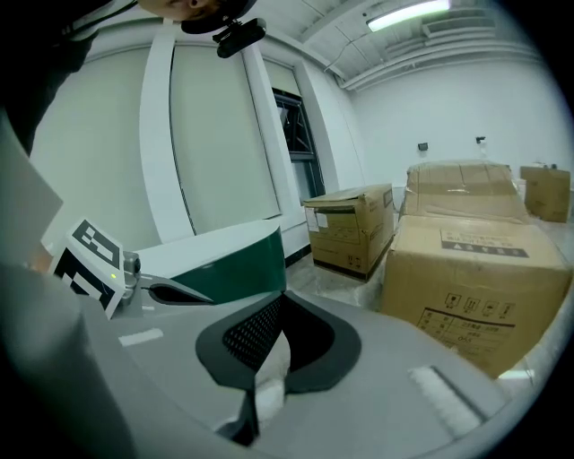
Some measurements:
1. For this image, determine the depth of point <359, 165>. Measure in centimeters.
The camera is 197.9 cm from point <359, 165>.
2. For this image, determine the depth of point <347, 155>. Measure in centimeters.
The camera is 175.2 cm from point <347, 155>.
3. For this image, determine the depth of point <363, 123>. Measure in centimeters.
The camera is 209.6 cm from point <363, 123>.
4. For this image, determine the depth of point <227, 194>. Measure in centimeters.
The camera is 102.3 cm from point <227, 194>.
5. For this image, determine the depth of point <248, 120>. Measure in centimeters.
The camera is 107.2 cm from point <248, 120>.
